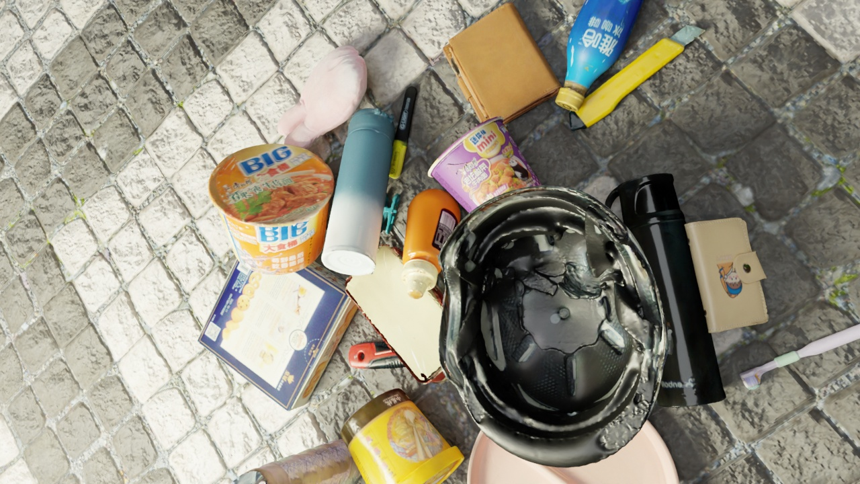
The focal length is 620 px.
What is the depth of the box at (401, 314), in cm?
75.0
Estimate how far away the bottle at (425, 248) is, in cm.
73.0
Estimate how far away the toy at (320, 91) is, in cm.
82.7
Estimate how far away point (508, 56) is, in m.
0.75
